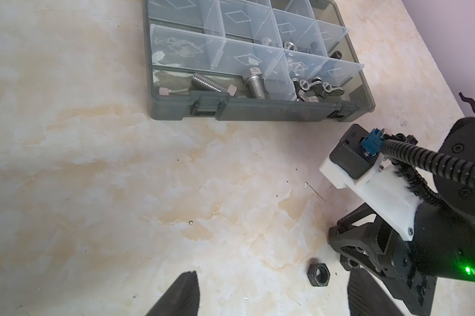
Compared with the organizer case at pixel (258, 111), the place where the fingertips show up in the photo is lower.
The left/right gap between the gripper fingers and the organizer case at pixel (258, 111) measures 1.1 centimetres left.
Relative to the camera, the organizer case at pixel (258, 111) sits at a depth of 29.1 centimetres.
